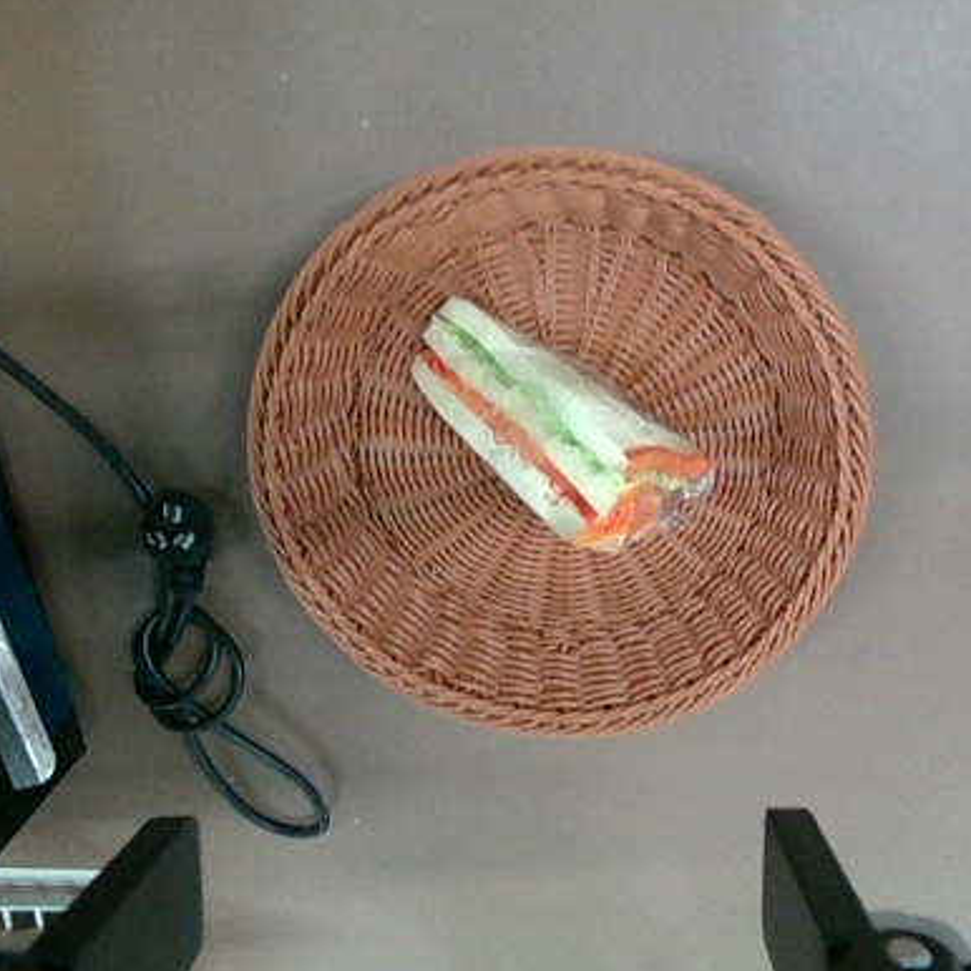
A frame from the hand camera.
Input: How broad is the reddish-brown wicker basket? Measure in inches. No need to be exact. Answer in JSON.
Output: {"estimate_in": 11}
